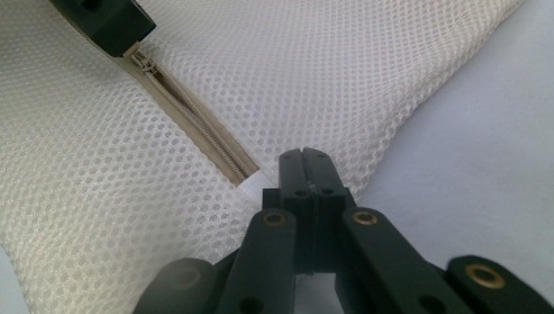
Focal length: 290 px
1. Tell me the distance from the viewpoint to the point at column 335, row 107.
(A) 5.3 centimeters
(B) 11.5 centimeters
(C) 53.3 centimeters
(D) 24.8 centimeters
B
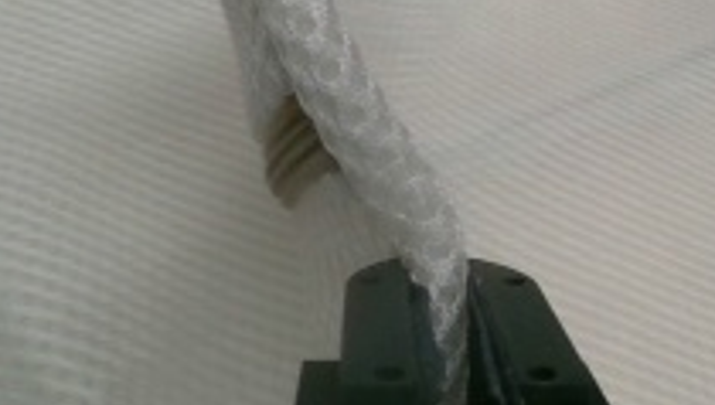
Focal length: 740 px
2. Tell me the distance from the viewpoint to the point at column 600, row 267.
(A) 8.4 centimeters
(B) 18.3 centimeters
B
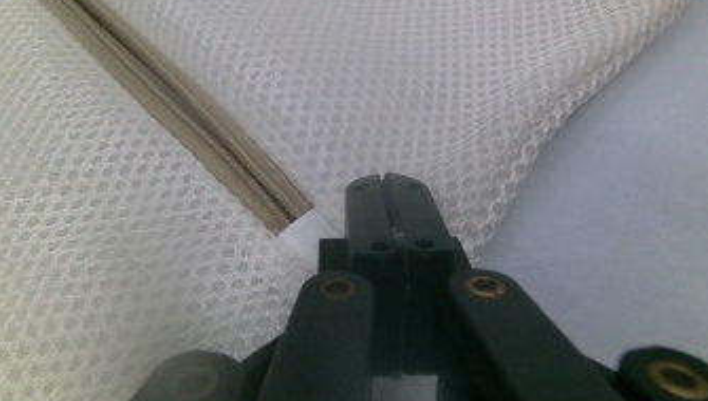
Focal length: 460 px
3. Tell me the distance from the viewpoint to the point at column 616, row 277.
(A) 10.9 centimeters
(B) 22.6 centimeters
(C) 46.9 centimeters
A
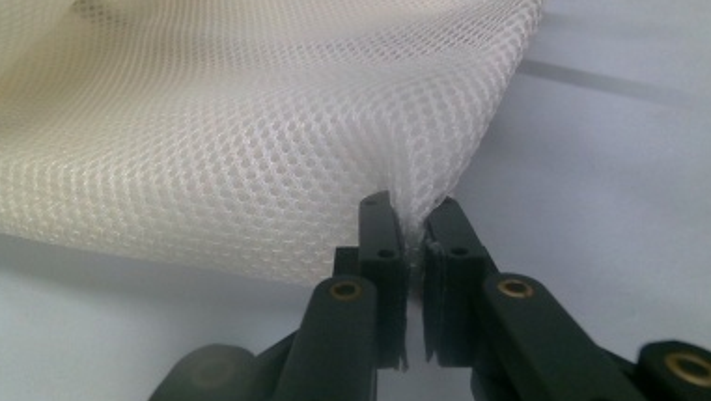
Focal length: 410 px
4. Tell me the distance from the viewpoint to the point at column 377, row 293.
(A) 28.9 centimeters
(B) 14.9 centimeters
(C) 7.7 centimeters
C
